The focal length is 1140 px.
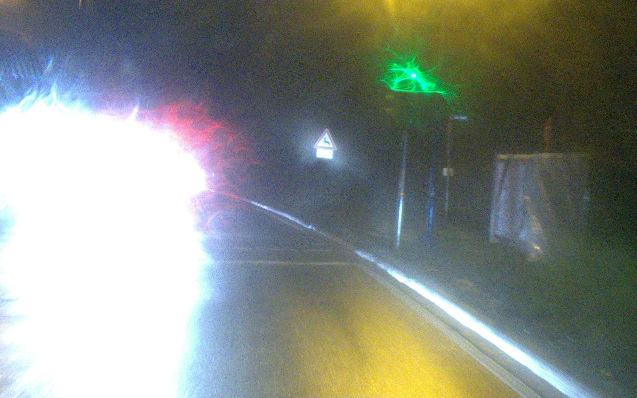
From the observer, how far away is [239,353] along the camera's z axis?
380 inches

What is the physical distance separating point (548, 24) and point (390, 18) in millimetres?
9771

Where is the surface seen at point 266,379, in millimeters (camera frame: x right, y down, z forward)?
(-363, 1346, 8329)

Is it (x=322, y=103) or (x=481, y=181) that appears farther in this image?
(x=322, y=103)

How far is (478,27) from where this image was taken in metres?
35.5

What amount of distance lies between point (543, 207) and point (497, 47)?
15.4 m

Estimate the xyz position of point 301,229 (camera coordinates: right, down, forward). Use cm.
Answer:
(-54, 122, 4093)

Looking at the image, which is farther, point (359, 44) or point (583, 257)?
point (359, 44)

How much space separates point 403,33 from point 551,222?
85.2 feet

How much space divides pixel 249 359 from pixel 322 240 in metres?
31.8

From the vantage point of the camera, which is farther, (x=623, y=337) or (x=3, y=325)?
(x=3, y=325)

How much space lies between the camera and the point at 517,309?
12.9 m

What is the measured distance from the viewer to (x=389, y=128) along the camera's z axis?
1608 inches

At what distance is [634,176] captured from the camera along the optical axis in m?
10.0

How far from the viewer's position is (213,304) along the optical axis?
12904mm

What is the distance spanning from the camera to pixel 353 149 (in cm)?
4086

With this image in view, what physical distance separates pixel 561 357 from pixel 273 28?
108ft

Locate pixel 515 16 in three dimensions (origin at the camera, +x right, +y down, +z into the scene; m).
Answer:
(6.46, -5.75, 36.88)

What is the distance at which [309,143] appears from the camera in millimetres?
40911

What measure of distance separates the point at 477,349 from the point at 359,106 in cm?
3106

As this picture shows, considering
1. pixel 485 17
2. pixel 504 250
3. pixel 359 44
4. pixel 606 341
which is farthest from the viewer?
pixel 359 44

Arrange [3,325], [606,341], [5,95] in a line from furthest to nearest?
[5,95] → [3,325] → [606,341]

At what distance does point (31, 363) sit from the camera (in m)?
8.76
